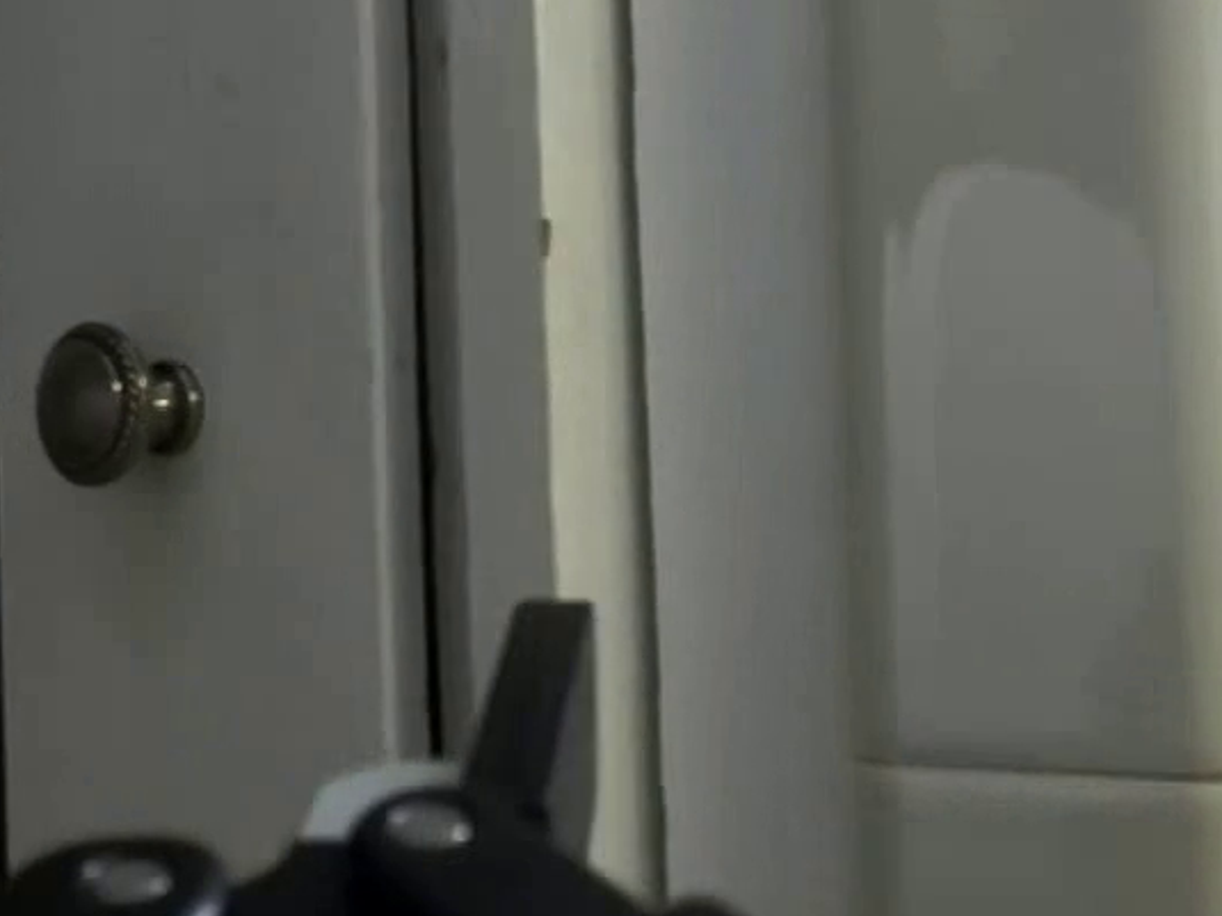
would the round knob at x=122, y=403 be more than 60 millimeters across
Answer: No.
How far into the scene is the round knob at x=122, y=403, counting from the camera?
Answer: About 29.6 centimeters.
